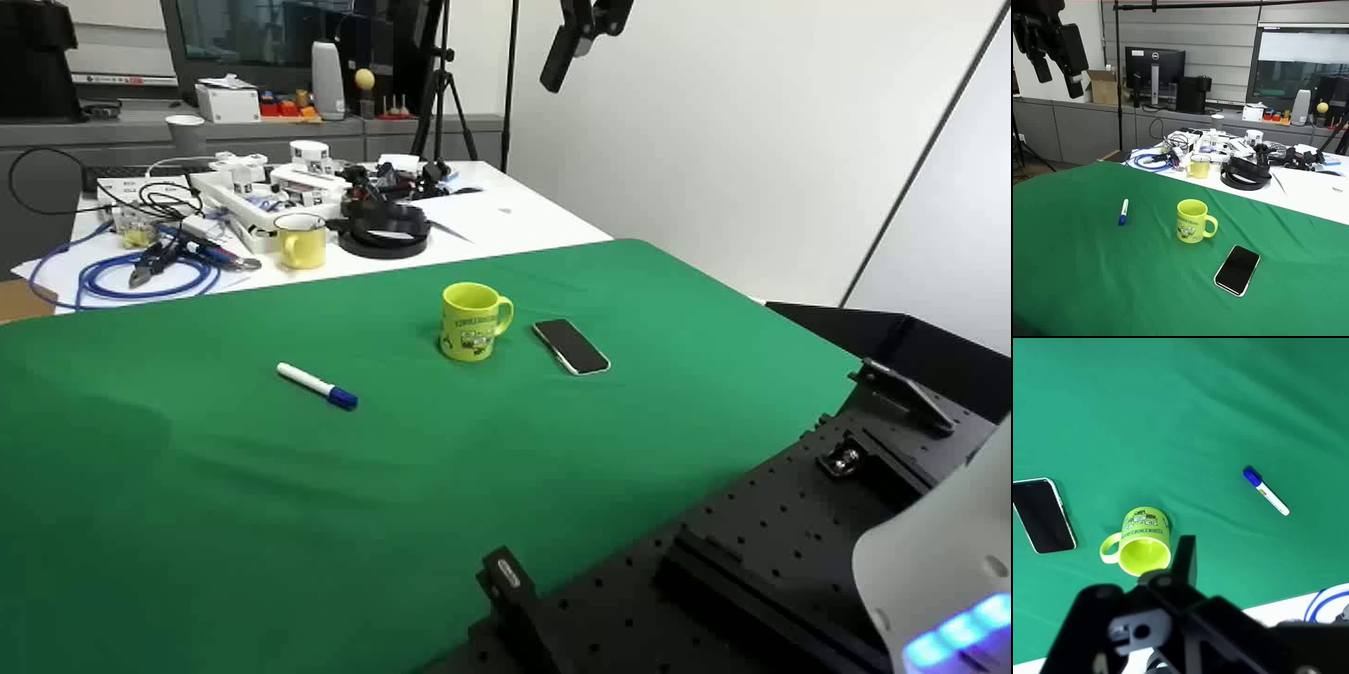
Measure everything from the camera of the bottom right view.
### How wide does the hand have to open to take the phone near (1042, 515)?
Best guess: 7.7 cm.

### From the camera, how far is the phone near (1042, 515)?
It's 59.5 cm away.

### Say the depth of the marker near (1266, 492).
Its depth is about 63.9 cm.

